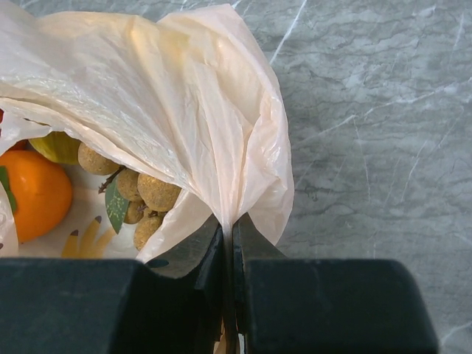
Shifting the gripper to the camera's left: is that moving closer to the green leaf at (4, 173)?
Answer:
yes
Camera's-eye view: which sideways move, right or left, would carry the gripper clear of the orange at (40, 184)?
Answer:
right
